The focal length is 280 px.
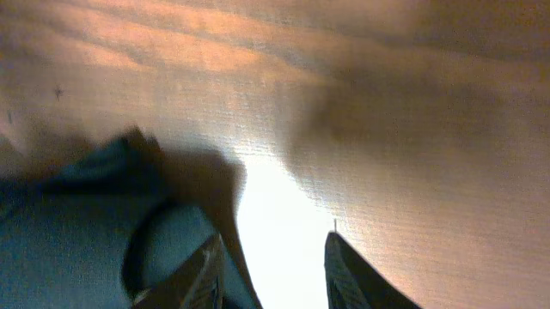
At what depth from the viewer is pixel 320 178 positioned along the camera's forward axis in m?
0.14

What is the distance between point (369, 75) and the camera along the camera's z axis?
132mm

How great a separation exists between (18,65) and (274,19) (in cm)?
15.2

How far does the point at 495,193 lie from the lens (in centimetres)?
13.0

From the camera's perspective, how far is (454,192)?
13.2 cm

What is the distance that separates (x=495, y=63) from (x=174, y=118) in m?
0.16

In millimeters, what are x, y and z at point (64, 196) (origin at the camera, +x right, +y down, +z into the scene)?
(-105, 22, 140)

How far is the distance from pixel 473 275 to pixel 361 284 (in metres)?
0.11

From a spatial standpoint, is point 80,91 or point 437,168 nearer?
point 437,168

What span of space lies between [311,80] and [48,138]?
15.8 centimetres

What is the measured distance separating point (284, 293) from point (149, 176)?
0.10m

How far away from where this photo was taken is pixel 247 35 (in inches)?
5.45

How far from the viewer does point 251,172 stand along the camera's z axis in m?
0.15

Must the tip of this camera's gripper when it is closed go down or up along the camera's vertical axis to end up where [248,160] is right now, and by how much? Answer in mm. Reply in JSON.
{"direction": "up", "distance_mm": 31}

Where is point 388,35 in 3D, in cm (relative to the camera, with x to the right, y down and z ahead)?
(5.4, -5.4, 12.8)

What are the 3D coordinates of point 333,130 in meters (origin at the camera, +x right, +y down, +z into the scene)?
(0.030, -0.011, 0.138)

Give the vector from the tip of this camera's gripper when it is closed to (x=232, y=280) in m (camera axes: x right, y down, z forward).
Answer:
(-0.022, 0.036, 0.059)

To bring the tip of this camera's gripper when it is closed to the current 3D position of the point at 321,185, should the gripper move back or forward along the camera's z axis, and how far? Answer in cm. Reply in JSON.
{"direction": "forward", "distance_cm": 4.7}

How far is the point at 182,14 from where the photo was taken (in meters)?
0.14

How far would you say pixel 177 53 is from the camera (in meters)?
0.14

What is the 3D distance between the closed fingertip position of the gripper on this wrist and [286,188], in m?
0.05

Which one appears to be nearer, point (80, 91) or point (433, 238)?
point (433, 238)

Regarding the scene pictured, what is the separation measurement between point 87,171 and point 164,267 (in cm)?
6.7

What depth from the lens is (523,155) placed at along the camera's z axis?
0.412 feet
